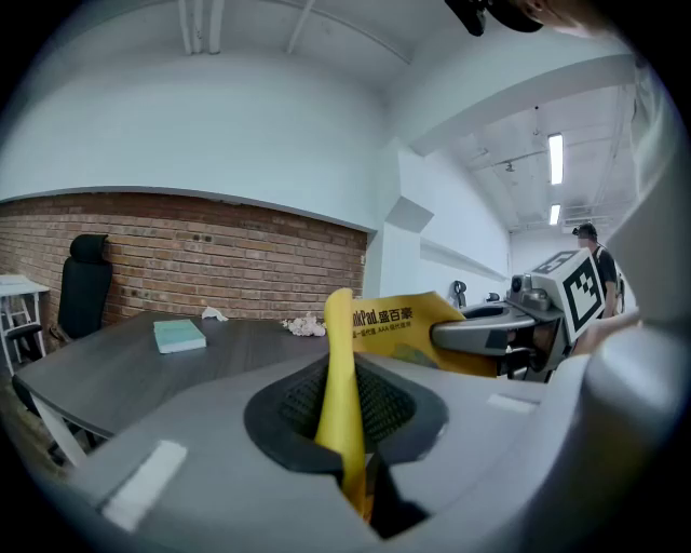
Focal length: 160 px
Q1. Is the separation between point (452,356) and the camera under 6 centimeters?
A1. No

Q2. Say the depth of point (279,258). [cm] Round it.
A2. 96 centimeters

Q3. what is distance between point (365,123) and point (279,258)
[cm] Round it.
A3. 137 centimeters

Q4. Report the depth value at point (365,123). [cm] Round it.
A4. 112 centimeters

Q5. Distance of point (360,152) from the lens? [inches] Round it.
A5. 43 inches

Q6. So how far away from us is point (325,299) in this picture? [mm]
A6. 1114 millimeters

